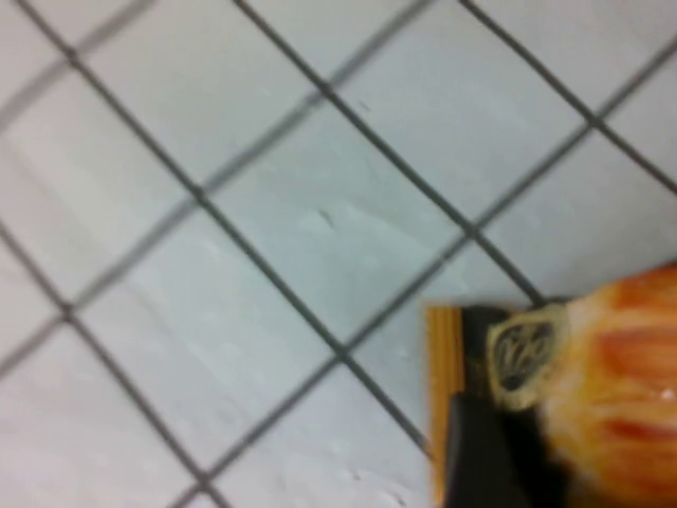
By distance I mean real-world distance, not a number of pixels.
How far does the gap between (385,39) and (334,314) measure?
68 millimetres

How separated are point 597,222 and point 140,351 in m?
0.107

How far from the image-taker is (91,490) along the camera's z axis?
0.139m

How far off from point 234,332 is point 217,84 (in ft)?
0.200

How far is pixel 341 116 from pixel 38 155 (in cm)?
7.3

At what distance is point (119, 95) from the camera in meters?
0.157

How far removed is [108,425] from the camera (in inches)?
5.59

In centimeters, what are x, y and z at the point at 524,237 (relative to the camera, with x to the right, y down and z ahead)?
(4.2, -0.7, 14.5)

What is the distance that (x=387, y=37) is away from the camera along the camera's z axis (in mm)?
157

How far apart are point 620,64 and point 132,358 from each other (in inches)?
5.18

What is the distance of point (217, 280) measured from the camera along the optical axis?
147 mm

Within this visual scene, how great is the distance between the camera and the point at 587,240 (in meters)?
0.145

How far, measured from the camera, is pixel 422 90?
0.154 m

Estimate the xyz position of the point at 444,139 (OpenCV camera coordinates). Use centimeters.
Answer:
(2.5, -3.0, 15.1)

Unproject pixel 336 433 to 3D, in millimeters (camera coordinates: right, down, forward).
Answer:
(0, 36, 139)

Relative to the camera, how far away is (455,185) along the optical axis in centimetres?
14.9

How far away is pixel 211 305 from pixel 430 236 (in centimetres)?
5.2

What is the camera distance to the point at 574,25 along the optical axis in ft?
0.507
